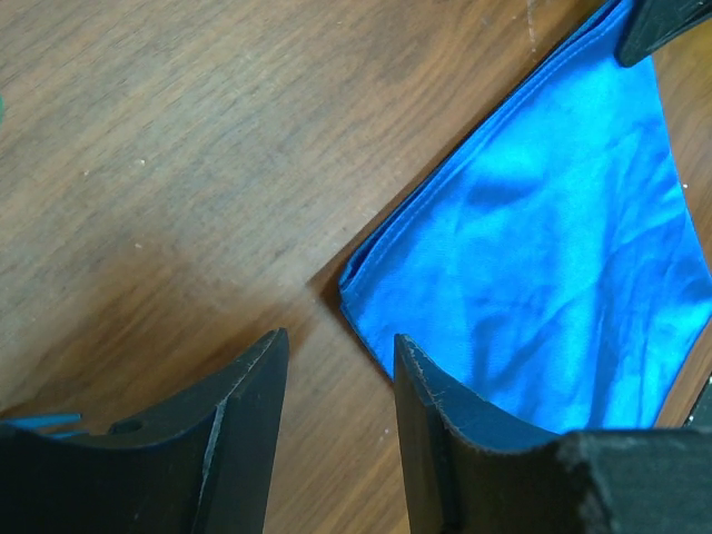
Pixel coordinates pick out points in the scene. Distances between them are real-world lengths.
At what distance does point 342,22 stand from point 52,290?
14.6cm

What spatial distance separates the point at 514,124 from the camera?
22.6 centimetres

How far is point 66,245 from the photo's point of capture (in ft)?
0.45

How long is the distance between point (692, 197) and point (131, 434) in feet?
1.32

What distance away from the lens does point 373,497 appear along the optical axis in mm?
203

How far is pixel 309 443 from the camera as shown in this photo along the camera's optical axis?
184 mm

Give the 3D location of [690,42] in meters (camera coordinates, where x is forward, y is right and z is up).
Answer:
(0.311, 0.237, 0.165)

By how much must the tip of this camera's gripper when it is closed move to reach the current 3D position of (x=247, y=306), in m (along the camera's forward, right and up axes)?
(0.018, -0.036, 0.011)

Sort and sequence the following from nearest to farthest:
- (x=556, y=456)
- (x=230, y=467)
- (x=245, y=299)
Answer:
(x=556, y=456)
(x=230, y=467)
(x=245, y=299)

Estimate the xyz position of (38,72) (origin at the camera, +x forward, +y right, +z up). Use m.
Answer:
(0.129, -0.098, 0.059)

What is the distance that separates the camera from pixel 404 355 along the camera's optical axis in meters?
0.12

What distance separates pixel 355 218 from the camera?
0.19 meters

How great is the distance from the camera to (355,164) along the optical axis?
18.5cm

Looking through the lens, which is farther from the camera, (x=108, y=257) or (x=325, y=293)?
(x=325, y=293)

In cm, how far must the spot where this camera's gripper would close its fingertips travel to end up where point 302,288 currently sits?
3.7

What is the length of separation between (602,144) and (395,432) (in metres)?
0.21

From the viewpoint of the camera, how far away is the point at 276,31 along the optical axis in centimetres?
16.3

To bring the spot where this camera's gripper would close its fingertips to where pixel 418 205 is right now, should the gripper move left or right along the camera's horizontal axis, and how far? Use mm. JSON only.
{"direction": "right", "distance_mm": 34}

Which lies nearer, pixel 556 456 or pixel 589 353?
pixel 556 456

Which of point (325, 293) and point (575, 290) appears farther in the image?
point (575, 290)

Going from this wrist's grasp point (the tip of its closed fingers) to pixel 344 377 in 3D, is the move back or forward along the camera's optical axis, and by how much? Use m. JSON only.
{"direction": "forward", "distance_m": 0.042}

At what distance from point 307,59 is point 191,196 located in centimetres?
7.1

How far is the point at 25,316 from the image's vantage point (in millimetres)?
132

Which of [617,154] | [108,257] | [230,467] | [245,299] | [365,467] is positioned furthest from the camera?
[617,154]

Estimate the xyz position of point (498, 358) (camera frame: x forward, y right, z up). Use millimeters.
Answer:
(234, 73, -48)

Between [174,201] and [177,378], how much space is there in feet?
0.21

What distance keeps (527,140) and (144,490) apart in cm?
23.4
